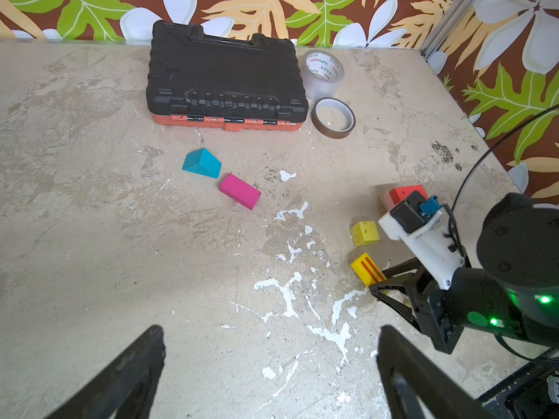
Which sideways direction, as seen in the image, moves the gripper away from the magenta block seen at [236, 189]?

right

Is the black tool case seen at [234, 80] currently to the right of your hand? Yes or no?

no

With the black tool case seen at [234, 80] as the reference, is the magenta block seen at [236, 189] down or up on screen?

down

